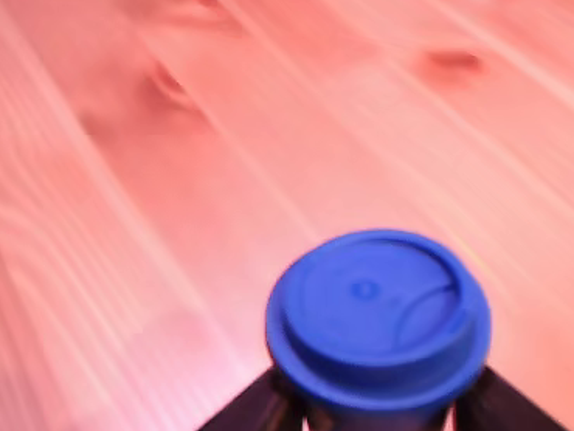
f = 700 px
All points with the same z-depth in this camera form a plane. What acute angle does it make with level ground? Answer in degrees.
~43 deg
